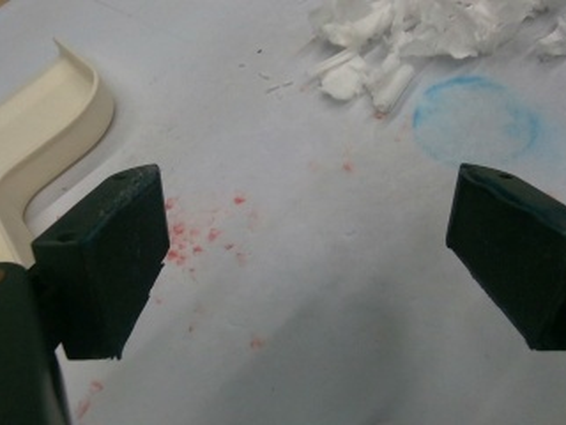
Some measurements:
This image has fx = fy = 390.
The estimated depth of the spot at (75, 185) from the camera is 18.8cm.
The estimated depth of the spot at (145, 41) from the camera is 24.4cm.
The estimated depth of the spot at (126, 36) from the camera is 25.4cm.
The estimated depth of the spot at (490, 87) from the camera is 15.7cm.
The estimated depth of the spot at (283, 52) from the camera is 20.3cm.
